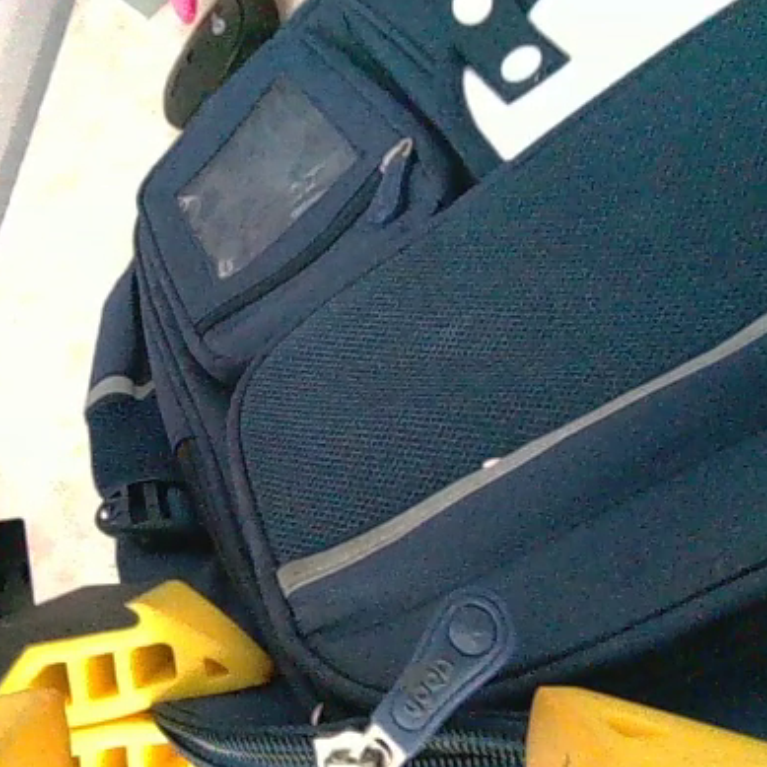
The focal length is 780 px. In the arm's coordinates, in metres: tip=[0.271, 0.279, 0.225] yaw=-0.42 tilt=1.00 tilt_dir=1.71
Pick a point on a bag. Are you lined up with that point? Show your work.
Bag: at (511, 351)
Spot straight below the gripper: (443, 723)
Gap right in the picture ~ -0.009 m (as if seen from straight overhead; perspective puts the point's pixel right of the landing spot)
Gap up in the picture ~ 0.090 m
Picture right, in the arm's axes = (cos(yaw), sin(yaw)) = (cos(-0.42), sin(-0.42)) = (0.913, -0.408)
Picture up, in the arm's axes = (-sin(yaw), cos(yaw)) = (0.408, 0.913)
Move = gap right * picture right + gap up * picture up = -0.009 * (0.913, -0.408) + 0.090 * (0.408, 0.913) = (0.029, 0.086) m
Goal = tip + move = (0.271, 0.279) + (0.029, 0.086) = (0.300, 0.365) m
Distance to move = sqrt(0.029**2 + 0.086**2) = 0.091 m
Lined up (within 0.02 m)? 0.091 >= 0.02, so no
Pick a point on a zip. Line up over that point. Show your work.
Zip: at (383, 190)
Spot straight below the gripper: (443, 723)
Gap right in the picture ~ -0.064 m
Gap up in the picture ~ 0.185 m
Picture right, in the arm's axes = (cos(yaw), sin(yaw)) = (cos(-0.42), sin(-0.42)) = (0.913, -0.408)
Picture up, in the arm's axes = (-sin(yaw), cos(yaw)) = (0.408, 0.913)
Move = gap right * picture right + gap up * picture up = -0.064 * (0.913, -0.408) + 0.185 * (0.408, 0.913) = (0.017, 0.195) m
Goal = tip + move = (0.271, 0.279) + (0.017, 0.195) = (0.288, 0.474) m
Distance to move = sqrt(0.017**2 + 0.195**2) = 0.196 m
Lined up to begin with (within 0.02 m)? 0.196 >= 0.02, so no
